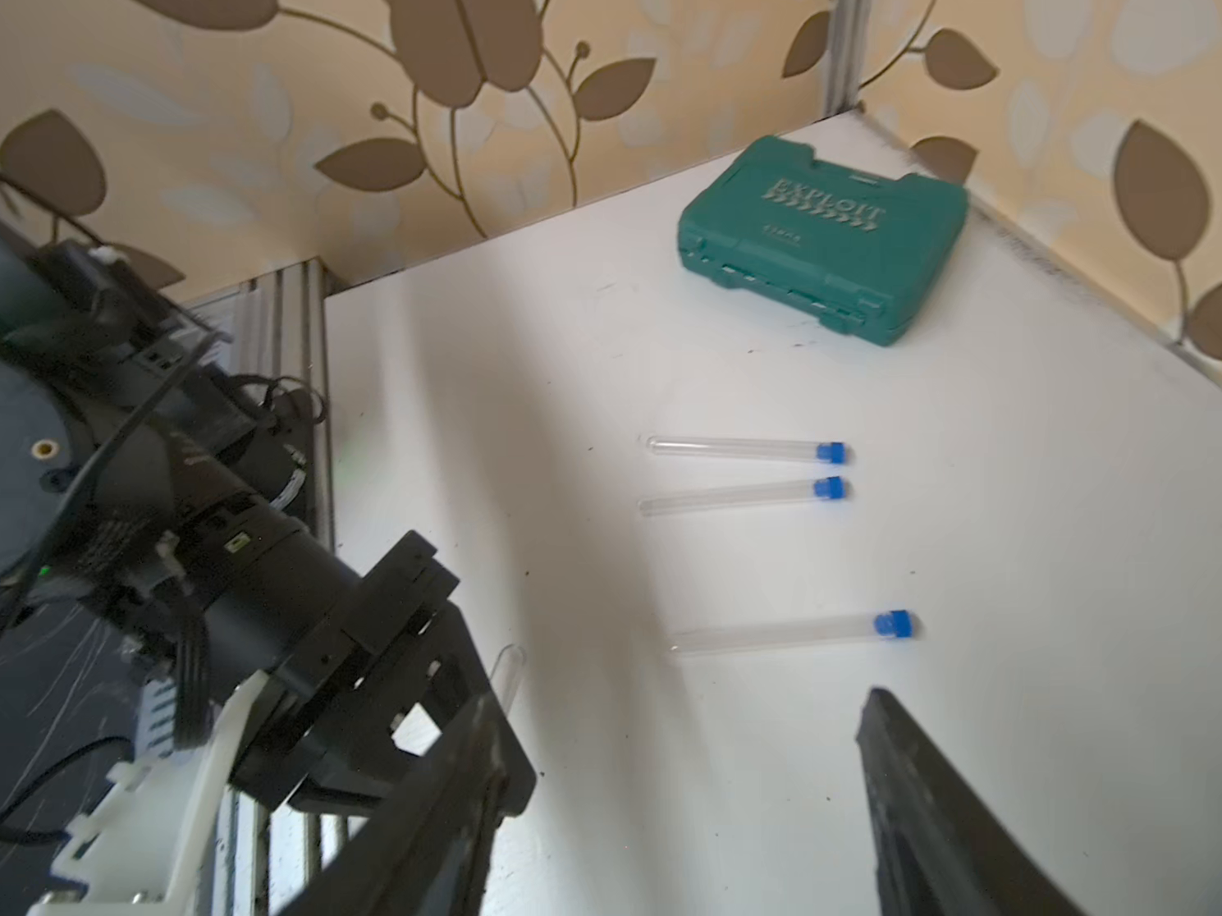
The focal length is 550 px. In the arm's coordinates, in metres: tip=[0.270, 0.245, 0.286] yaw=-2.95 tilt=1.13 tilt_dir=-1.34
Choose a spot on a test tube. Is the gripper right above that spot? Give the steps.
Test tube: at (828, 487)
Spot straight below the gripper: (714, 834)
Error right in the image ≈ 0.097 m
Error up in the image ≈ 0.206 m
Image right, in the arm's axes = (cos(yaw), sin(yaw)) = (cos(-2.95), sin(-2.95)) = (-0.982, -0.190)
Image up, in the arm's axes = (-sin(yaw), cos(yaw)) = (0.190, -0.982)
Move = error right × image right + error up × image up = 0.097 × (-0.982, -0.190) + 0.206 × (0.190, -0.982) = (-0.056, -0.221) m
Goal = tip + move = (0.270, 0.245) + (-0.056, -0.221) = (0.214, 0.024) m
Length of the move = √((-0.056)² + (-0.221)²) = 0.228 m
Lined up (within 0.02 m)? 0.228 ≥ 0.02, so no
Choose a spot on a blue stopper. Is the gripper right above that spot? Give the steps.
Blue stopper: at (894, 624)
Spot straight below the gripper: (714, 834)
Error right in the image ≈ 0.125 m
Error up in the image ≈ 0.107 m
Image right, in the arm's axes = (cos(yaw), sin(yaw)) = (cos(-2.95), sin(-2.95)) = (-0.982, -0.190)
Image up, in the arm's axes = (-sin(yaw), cos(yaw)) = (0.190, -0.982)
Move = error right × image right + error up × image up = 0.125 × (-0.982, -0.190) + 0.107 × (0.190, -0.982) = (-0.102, -0.129) m
Goal = tip + move = (0.270, 0.245) + (-0.102, -0.129) = (0.168, 0.116) m
Length of the move = √((-0.102)² + (-0.129)²) = 0.164 m
Lined up (within 0.02 m)? 0.164 ≥ 0.02, so no
